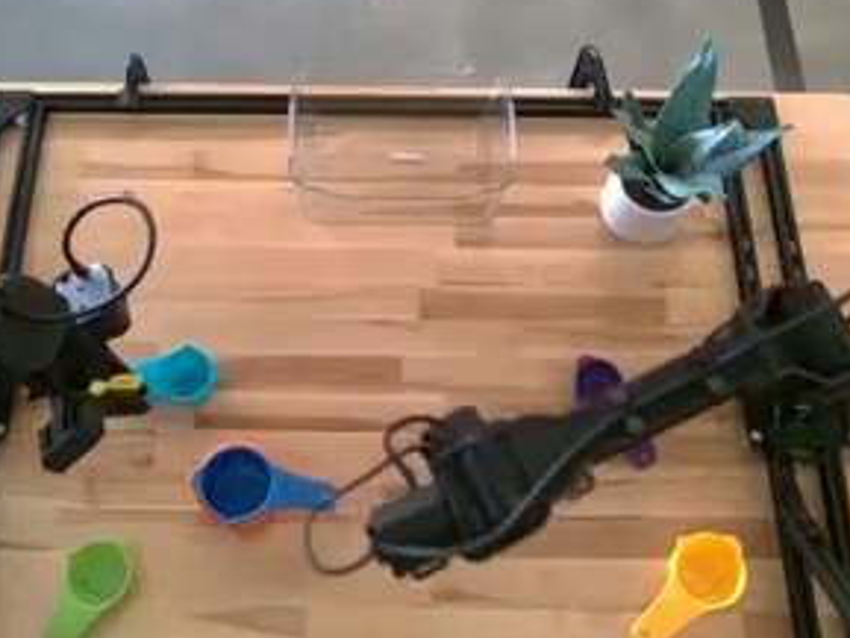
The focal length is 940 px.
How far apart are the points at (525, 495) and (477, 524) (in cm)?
6.1
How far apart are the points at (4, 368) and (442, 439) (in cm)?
36.6
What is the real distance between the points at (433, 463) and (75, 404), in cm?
27.0
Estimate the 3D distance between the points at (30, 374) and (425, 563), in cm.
33.1
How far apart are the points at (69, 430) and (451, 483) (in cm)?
28.2
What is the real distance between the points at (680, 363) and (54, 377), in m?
0.462
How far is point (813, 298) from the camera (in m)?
0.684
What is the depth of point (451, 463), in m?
0.710
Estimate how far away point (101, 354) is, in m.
0.775
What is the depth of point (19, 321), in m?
0.616
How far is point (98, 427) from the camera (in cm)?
68.2
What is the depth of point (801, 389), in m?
0.655
